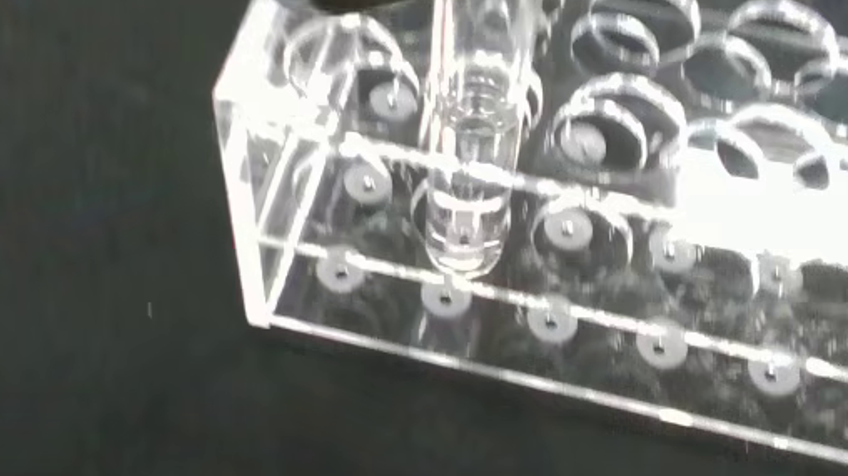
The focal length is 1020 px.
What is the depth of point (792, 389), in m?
0.220
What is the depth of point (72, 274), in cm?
22.9
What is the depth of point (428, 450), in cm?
21.2
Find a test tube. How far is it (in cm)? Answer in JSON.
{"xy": [461, 139], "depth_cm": 18.1}
